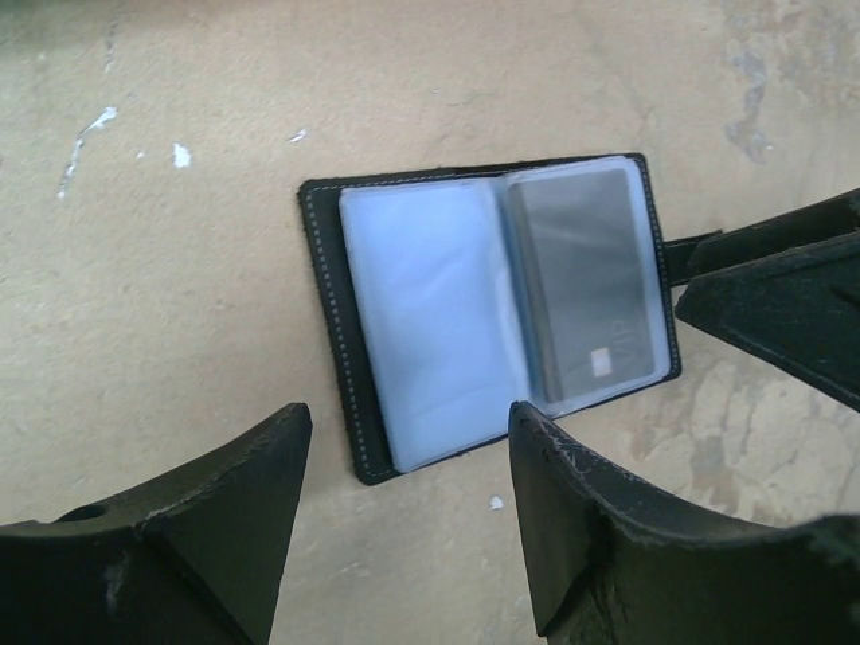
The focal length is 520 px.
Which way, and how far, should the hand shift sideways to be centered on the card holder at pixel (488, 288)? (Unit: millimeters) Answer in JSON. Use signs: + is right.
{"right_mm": 28}
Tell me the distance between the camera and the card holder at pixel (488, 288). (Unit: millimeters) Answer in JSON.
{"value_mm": 193}
